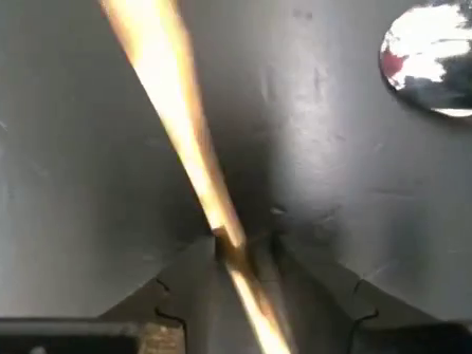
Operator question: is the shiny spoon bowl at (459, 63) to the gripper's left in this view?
nope
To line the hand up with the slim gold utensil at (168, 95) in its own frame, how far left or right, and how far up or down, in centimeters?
Shift 2.4 cm to the left and 4.6 cm up.
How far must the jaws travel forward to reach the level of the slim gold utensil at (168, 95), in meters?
0.012 m forward.
